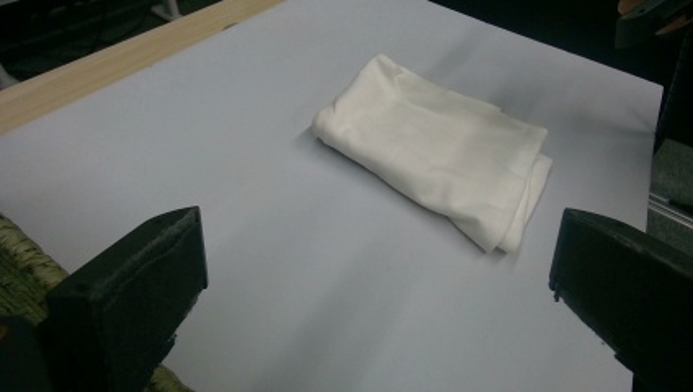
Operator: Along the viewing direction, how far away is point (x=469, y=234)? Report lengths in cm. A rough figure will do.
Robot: 28cm
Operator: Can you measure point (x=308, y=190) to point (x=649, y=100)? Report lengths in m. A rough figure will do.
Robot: 0.46m
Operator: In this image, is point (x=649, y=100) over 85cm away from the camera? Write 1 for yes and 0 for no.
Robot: 0
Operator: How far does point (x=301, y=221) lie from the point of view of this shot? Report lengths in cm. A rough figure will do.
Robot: 28cm
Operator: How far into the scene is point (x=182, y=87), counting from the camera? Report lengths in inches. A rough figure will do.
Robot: 15in
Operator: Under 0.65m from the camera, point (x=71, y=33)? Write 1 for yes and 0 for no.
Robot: 0
